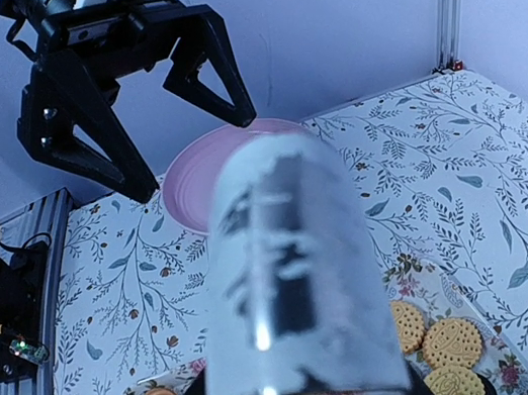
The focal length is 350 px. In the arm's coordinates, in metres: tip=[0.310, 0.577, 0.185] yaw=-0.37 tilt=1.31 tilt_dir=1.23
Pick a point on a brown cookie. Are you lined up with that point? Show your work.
Brown cookie: at (411, 325)
Going straight down, the gripper lands at: (305, 349)
Gap right in the image ~ 0.061 m
Gap up in the image ~ 0.070 m
Image right, in the arm's axes = (cos(yaw), sin(yaw)) = (cos(-0.37), sin(-0.37)) = (0.932, -0.362)
Image up, in the arm's axes = (-sin(yaw), cos(yaw)) = (0.362, 0.932)
Move = gap right * image right + gap up * image up = 0.061 * (0.932, -0.362) + 0.070 * (0.362, 0.932) = (0.082, 0.043) m
Target = tip + move = (0.310, 0.577) + (0.082, 0.043) = (0.392, 0.620) m
Length of the move = sqrt(0.082**2 + 0.043**2) = 0.093 m
Lined up (within 0.02 m)? 0.093 >= 0.02, so no
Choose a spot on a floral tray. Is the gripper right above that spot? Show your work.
Floral tray: at (417, 283)
Going straight down, the gripper lands at: (305, 349)
Gap right in the image ~ 0.075 m
Gap up in the image ~ 0.113 m
Image right, in the arm's axes = (cos(yaw), sin(yaw)) = (cos(-0.37), sin(-0.37)) = (0.932, -0.362)
Image up, in the arm's axes = (-sin(yaw), cos(yaw)) = (0.362, 0.932)
Move = gap right * image right + gap up * image up = 0.075 * (0.932, -0.362) + 0.113 * (0.362, 0.932) = (0.111, 0.078) m
Target = tip + move = (0.310, 0.577) + (0.111, 0.078) = (0.421, 0.655) m
Length of the move = sqrt(0.111**2 + 0.078**2) = 0.136 m
Lined up (within 0.02 m)? 0.136 >= 0.02, so no
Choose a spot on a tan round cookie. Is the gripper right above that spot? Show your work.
Tan round cookie: at (453, 340)
Going straight down, the gripper lands at: (305, 349)
Gap right in the image ~ 0.091 m
Gap up in the image ~ 0.049 m
Image right, in the arm's axes = (cos(yaw), sin(yaw)) = (cos(-0.37), sin(-0.37)) = (0.932, -0.362)
Image up, in the arm's axes = (-sin(yaw), cos(yaw)) = (0.362, 0.932)
Move = gap right * image right + gap up * image up = 0.091 * (0.932, -0.362) + 0.049 * (0.362, 0.932) = (0.103, 0.013) m
Target = tip + move = (0.310, 0.577) + (0.103, 0.013) = (0.413, 0.590) m
Length of the move = sqrt(0.103**2 + 0.013**2) = 0.104 m
Lined up (within 0.02 m)? 0.104 >= 0.02, so no
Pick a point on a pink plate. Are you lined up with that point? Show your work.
Pink plate: at (192, 174)
Going straight down, the gripper lands at: (305, 349)
Gap right in the image ~ -0.163 m
Gap up in the image ~ 0.294 m
Image right, in the arm's axes = (cos(yaw), sin(yaw)) = (cos(-0.37), sin(-0.37)) = (0.932, -0.362)
Image up, in the arm's axes = (-sin(yaw), cos(yaw)) = (0.362, 0.932)
Move = gap right * image right + gap up * image up = -0.163 * (0.932, -0.362) + 0.294 * (0.362, 0.932) = (-0.045, 0.333) m
Target = tip + move = (0.310, 0.577) + (-0.045, 0.333) = (0.265, 0.910) m
Length of the move = sqrt((-0.045)**2 + 0.333**2) = 0.336 m
Lined up (within 0.02 m)? 0.336 >= 0.02, so no
